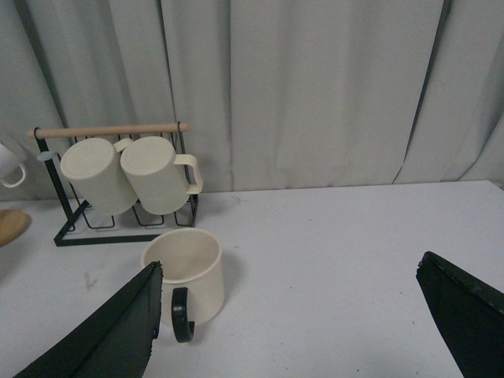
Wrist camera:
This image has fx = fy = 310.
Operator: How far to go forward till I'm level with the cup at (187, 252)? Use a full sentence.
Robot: The approach-axis offset between the TCP and the cup at (187, 252) is 25.2 centimeters.
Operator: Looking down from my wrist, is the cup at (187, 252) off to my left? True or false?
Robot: True
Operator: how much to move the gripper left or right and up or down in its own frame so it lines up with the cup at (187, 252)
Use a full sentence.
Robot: Aligning the claw with the cup at (187, 252) in the gripper's frame takes 9.6 centimeters to the left and 21.4 centimeters down.
